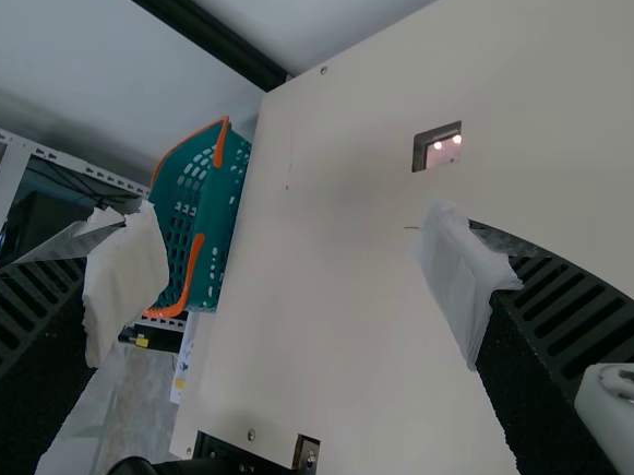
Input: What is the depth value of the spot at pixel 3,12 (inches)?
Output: 30.7 inches
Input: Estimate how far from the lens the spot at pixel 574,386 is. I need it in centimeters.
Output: 6.5 centimeters
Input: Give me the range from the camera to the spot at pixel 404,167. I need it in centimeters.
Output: 51.0 centimeters
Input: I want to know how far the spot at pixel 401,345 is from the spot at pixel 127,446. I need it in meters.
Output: 2.403 meters
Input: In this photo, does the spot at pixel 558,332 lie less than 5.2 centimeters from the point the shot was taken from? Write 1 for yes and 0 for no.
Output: 0
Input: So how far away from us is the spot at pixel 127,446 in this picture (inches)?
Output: 91.0 inches
